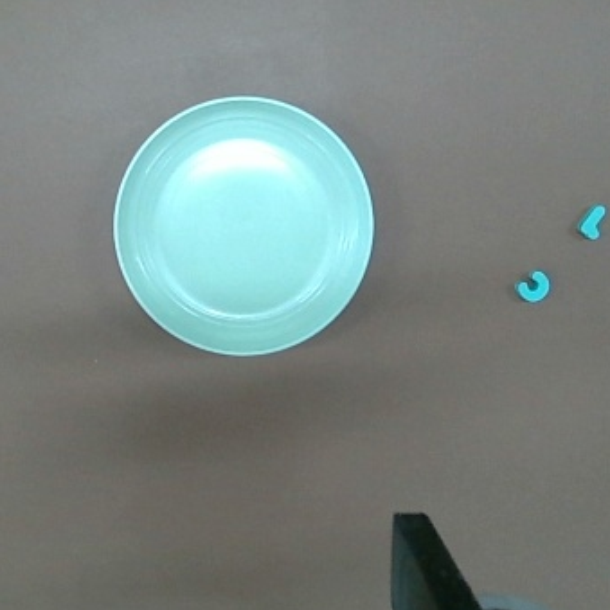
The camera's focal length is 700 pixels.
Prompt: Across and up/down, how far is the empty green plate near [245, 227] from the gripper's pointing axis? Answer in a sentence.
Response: It's 2.0 centimeters to the right and 5.8 centimeters up.

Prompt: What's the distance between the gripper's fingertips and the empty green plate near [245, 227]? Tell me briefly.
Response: 39.5 centimeters from the fingertips.

